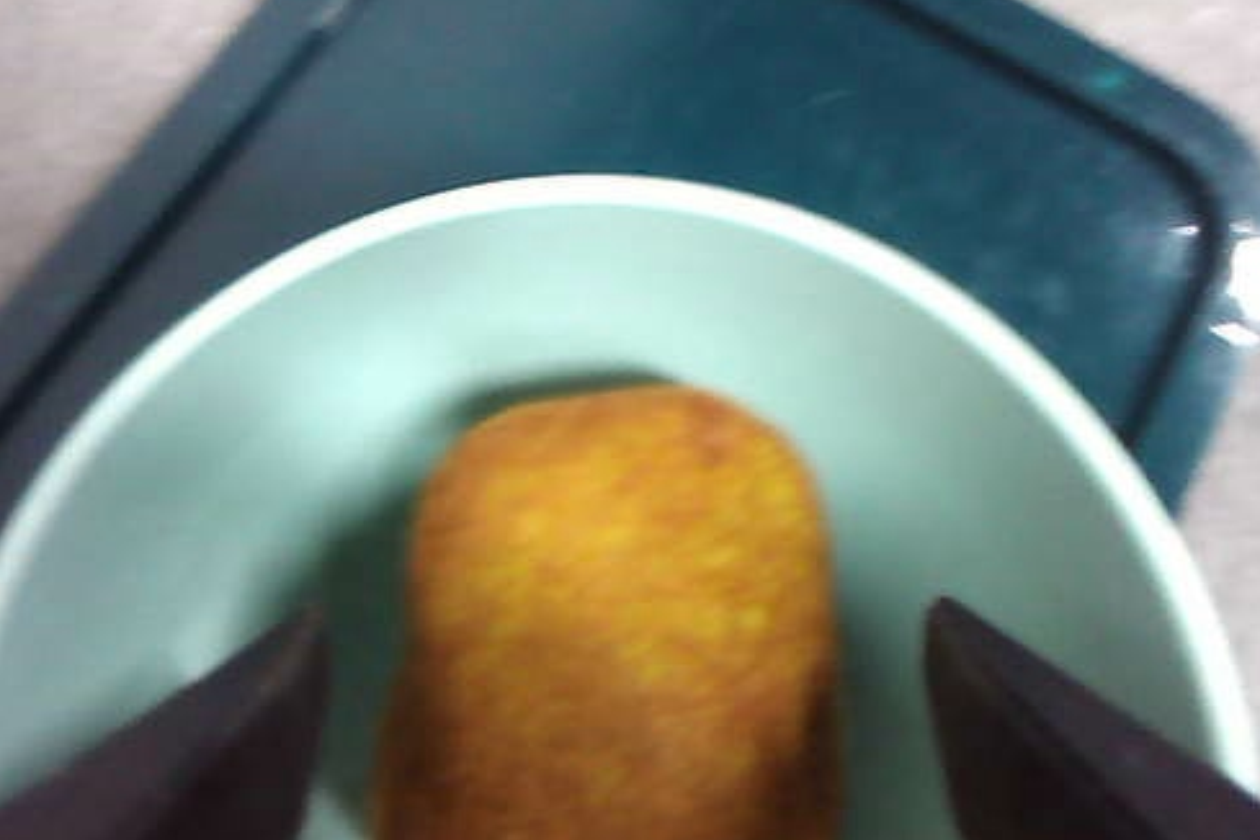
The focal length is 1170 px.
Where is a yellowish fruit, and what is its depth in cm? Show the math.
Position in the image: (617, 717)
Opposite edges: (395, 678), (836, 678)
Span in pixels = 836 - 395 = 441 px
Actual span ≈ 4.9 cm
Depth = focal length · actual span / span in pixels = 1170 · 4.9 / 441 = 13.0 cm
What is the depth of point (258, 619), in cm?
14.9
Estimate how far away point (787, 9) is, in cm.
20.5
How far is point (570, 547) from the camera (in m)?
0.13
